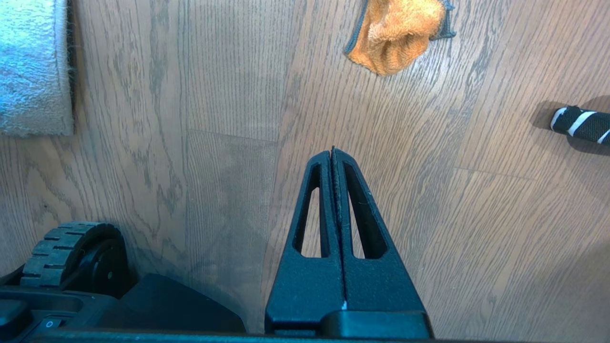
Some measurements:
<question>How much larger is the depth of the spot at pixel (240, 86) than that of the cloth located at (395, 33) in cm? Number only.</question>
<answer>11.0</answer>
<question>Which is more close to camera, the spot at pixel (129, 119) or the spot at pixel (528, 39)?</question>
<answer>spot at pixel (528, 39)</answer>
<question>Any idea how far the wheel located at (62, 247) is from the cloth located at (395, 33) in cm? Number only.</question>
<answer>47.2</answer>
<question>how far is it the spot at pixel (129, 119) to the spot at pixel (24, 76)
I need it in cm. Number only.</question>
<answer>13.0</answer>
